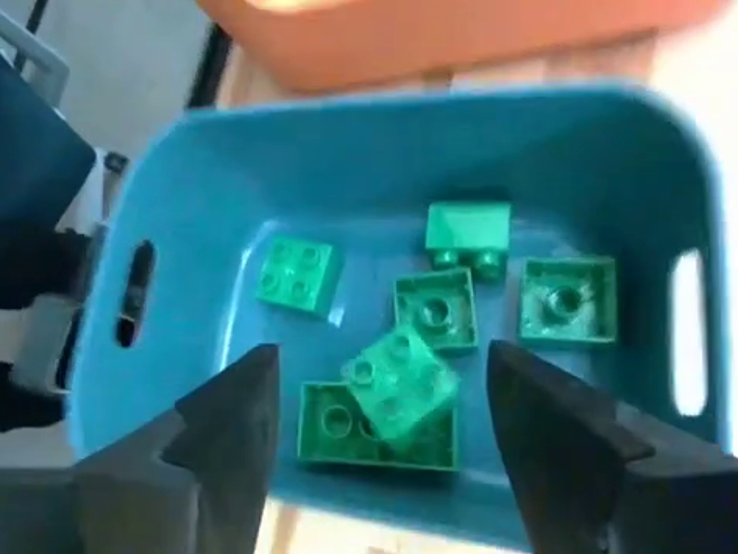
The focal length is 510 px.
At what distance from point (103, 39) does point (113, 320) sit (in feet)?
5.460

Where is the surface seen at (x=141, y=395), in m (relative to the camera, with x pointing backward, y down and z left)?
(-0.205, 0.050, 0.096)

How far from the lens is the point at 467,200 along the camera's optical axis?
223 millimetres

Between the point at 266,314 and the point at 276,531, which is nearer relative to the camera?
the point at 276,531

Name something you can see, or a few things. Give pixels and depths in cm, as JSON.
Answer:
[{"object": "teal bin", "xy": [181, 200], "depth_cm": 21.8}]

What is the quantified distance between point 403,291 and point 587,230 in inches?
3.08

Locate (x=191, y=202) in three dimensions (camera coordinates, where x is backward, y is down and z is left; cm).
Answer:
(-22.2, -3.4, 8.0)

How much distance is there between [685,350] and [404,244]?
119 mm

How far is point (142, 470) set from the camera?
0.056 metres

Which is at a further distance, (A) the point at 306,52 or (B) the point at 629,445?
(A) the point at 306,52

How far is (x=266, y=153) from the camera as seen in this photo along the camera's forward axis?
21.5 cm

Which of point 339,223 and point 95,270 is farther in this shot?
point 339,223

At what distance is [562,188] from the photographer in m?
0.201

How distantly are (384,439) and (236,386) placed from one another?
0.398 feet

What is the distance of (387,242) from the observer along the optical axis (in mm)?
240

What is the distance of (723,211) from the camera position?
14.1cm

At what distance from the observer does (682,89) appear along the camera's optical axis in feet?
0.763

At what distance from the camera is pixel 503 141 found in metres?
0.186
